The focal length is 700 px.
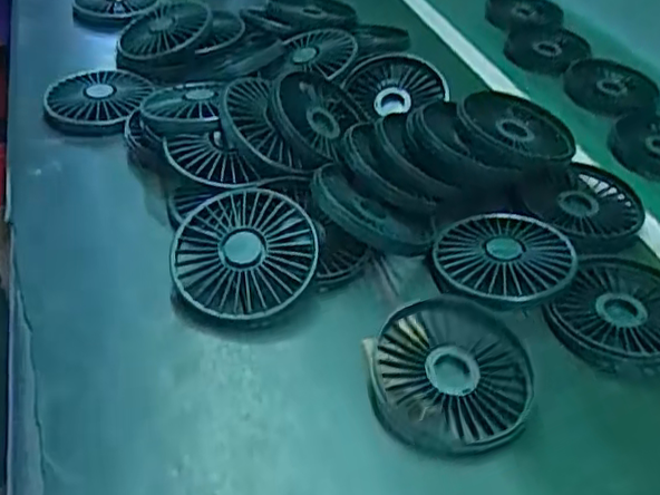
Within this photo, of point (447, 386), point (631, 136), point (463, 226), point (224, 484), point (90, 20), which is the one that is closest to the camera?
point (224, 484)

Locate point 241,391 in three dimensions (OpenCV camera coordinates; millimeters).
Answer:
(-47, 77, 369)

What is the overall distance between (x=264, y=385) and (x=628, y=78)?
19.94 inches

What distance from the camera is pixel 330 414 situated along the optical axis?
1.187ft

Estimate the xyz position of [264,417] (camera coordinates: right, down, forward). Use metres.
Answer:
(-0.034, 0.088, 0.360)

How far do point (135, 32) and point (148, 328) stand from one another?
34.7 centimetres

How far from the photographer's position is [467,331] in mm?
397

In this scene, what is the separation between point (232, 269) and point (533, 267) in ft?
0.613

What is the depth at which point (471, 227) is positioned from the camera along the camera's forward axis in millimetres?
467

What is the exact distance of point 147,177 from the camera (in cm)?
51.0

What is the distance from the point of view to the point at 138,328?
402 mm

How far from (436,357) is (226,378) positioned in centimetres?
11.5

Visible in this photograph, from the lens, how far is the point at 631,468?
1.138 feet

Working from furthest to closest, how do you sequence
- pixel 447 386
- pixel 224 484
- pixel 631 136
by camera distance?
pixel 631 136 → pixel 447 386 → pixel 224 484

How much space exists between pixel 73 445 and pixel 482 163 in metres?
0.316

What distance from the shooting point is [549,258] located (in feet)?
1.439

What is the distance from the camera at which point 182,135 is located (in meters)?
0.488

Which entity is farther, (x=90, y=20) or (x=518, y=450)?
(x=90, y=20)

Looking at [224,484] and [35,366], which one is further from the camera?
[35,366]

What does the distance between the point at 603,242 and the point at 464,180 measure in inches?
4.01

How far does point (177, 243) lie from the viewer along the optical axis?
42.3cm

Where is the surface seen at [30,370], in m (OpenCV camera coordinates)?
(-0.162, 0.066, 0.375)

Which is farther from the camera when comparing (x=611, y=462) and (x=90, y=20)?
(x=90, y=20)
